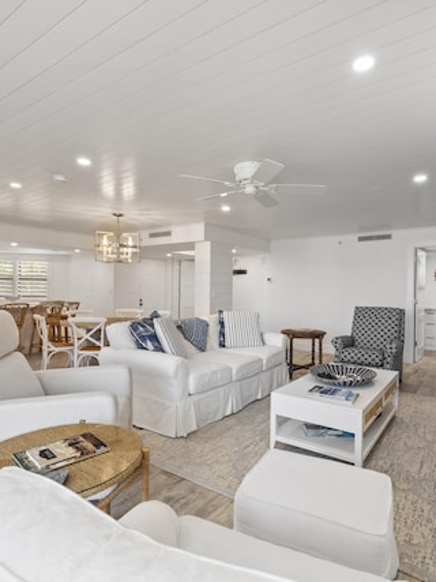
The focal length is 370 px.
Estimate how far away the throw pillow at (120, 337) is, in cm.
354.7
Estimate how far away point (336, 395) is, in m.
2.697
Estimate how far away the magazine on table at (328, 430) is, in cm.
278.1
